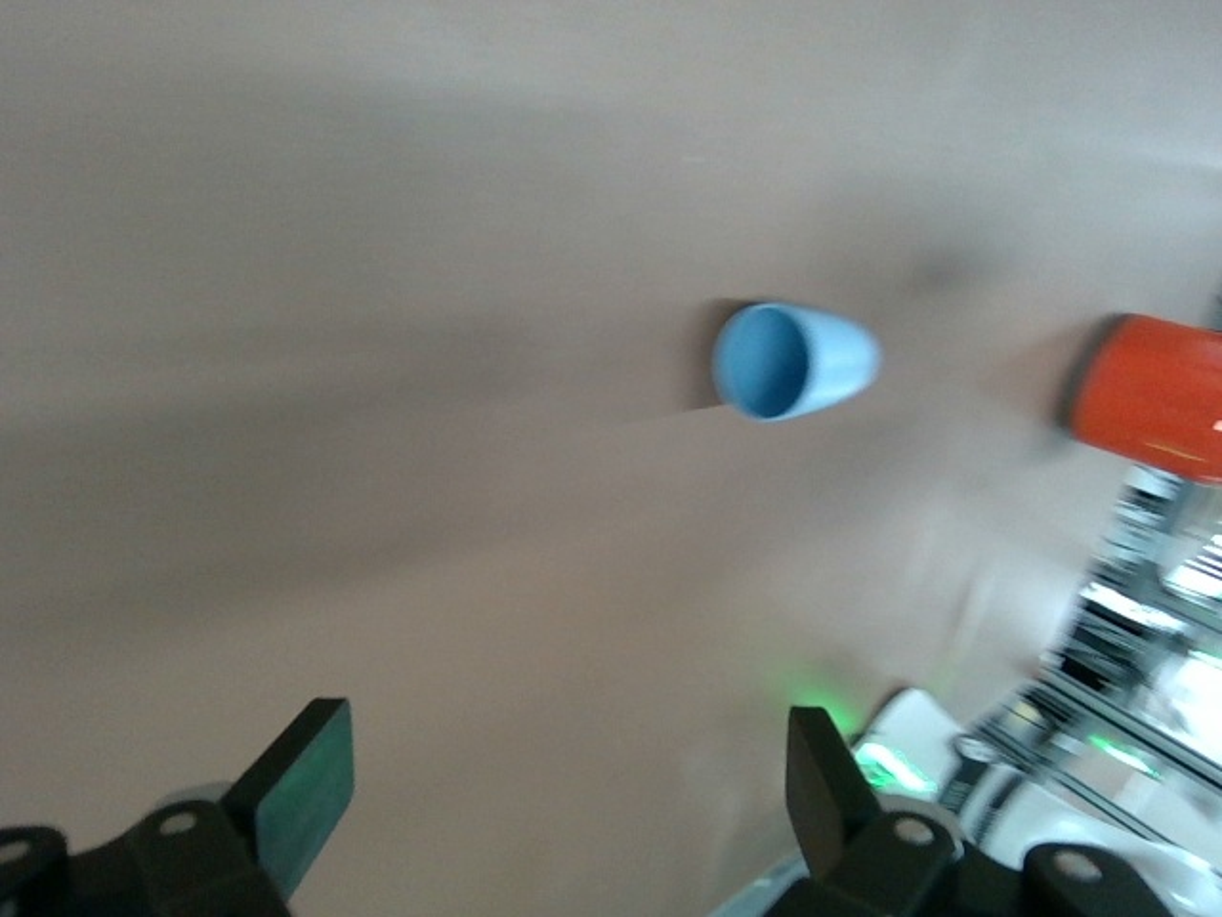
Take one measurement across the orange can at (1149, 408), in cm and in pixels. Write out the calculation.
Real size ≈ 17.0 cm
Endpoints: (1137, 462), (1169, 322)
Size in the image = √((1169 - 1137)² + (462 - 322)²) = 144 px
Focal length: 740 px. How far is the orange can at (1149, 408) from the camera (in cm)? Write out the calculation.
Depth = focal length · real size / size in the image = 740 · 17.0 / 144 = 87.4 cm
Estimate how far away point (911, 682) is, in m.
1.039
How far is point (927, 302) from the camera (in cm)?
66.1
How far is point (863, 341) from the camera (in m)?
0.538
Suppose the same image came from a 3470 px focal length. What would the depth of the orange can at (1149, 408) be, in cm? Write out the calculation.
Depth = focal length · real size / size in the image = 3470 · 17.0 / 144 = 409.7 cm
